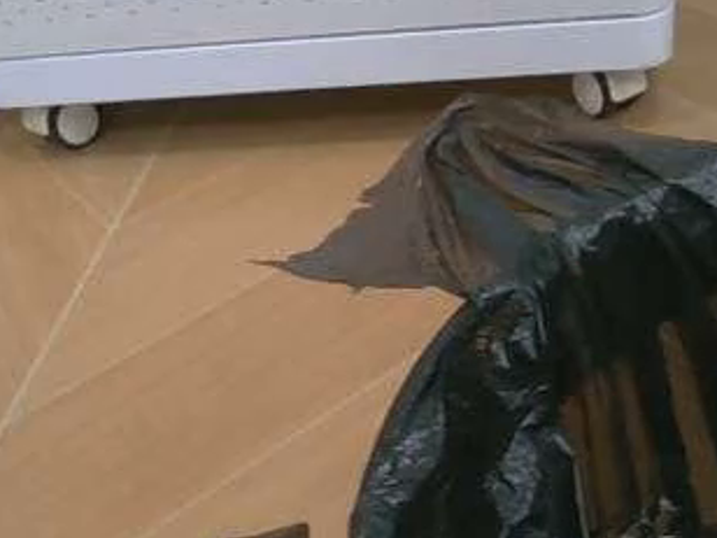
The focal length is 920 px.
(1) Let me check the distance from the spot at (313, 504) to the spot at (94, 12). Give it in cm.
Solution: ~44.6 centimeters
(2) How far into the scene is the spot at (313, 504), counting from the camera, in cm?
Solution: ~49.6 centimeters
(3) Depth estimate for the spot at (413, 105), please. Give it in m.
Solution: ~0.781 meters
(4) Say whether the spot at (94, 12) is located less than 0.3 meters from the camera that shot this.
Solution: no
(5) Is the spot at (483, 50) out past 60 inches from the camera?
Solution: no
